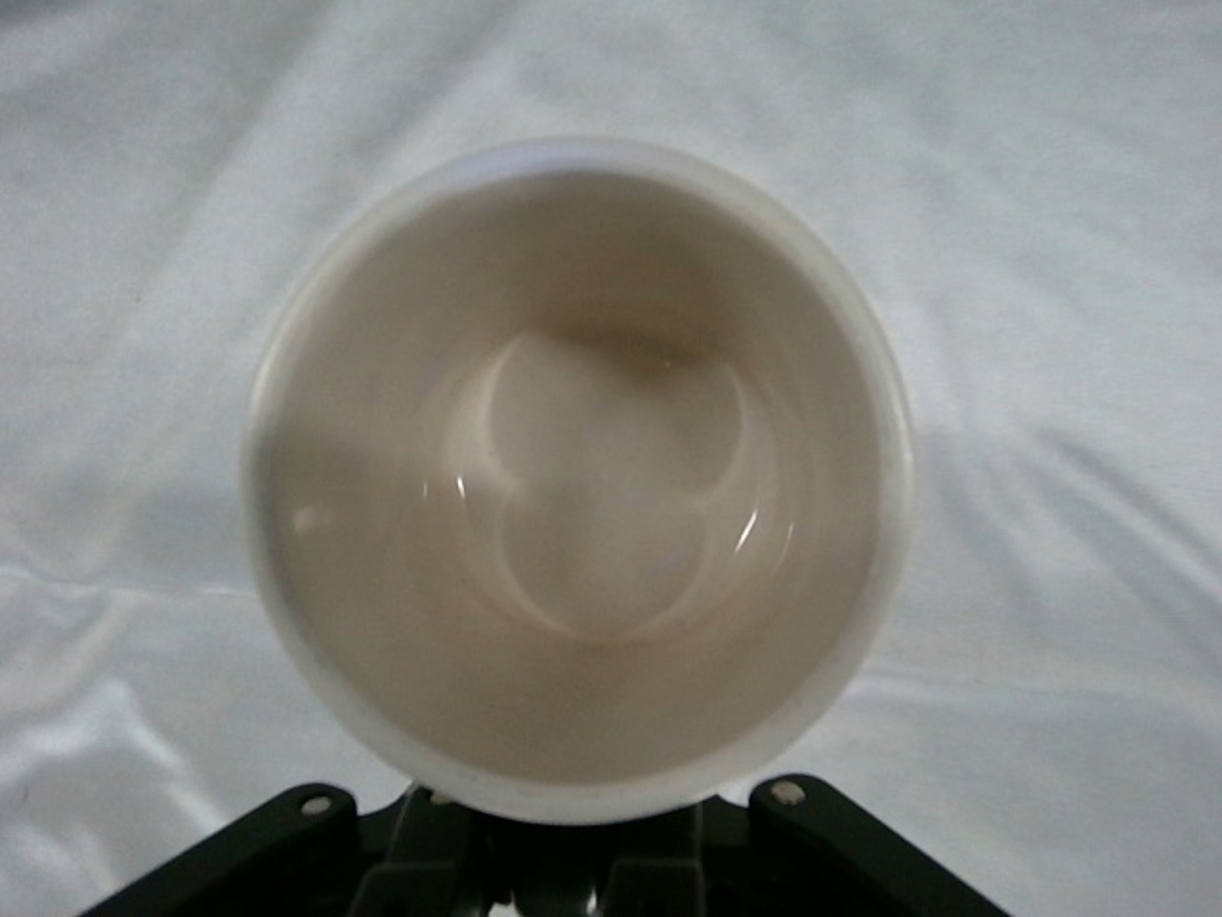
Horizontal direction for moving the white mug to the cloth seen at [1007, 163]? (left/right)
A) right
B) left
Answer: A
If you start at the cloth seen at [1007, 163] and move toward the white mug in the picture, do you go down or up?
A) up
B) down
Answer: B
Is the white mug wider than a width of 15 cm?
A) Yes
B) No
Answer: B
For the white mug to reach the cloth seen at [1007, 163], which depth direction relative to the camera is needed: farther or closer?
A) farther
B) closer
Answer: A
